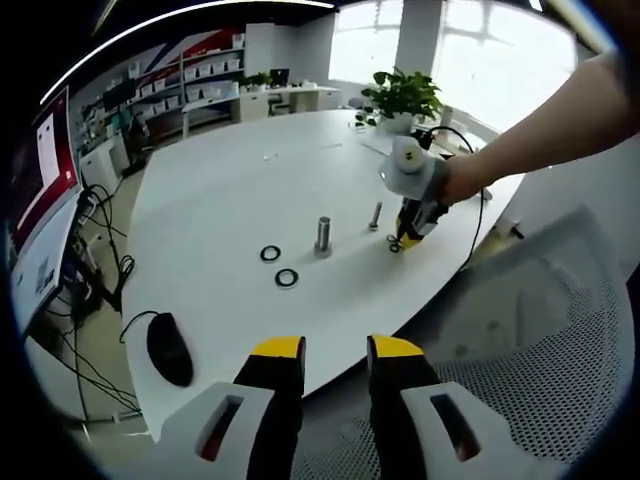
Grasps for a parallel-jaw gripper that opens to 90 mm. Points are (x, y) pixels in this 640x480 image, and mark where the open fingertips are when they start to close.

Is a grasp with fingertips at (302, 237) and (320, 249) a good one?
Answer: No

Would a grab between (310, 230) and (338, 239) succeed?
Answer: Yes

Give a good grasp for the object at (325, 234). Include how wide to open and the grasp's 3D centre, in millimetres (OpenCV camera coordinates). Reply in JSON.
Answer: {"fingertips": [[314, 225], [333, 246]], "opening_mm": 54, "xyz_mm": [-13, -12, 332]}

